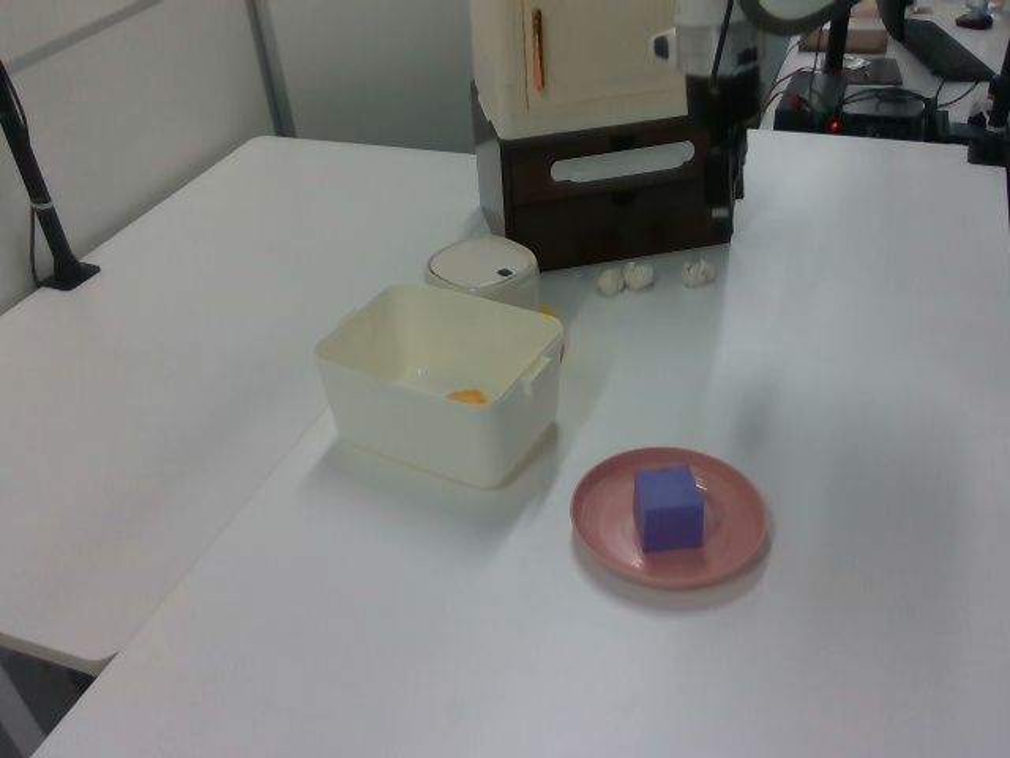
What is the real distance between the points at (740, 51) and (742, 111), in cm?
6.3
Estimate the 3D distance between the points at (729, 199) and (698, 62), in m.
0.140
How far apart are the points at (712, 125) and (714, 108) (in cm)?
1.8
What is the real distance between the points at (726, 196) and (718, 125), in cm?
7.3
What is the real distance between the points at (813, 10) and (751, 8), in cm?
5.2
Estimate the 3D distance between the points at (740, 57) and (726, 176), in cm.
11.4
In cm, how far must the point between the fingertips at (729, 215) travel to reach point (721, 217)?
6.1
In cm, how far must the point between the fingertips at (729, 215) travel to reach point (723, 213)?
6.3
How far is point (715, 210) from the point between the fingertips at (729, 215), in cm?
6.5
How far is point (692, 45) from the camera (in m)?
0.947
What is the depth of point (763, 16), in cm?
83.0
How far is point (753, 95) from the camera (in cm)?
97.9
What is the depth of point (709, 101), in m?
0.976
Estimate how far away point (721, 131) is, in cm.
98.8
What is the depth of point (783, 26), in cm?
83.0
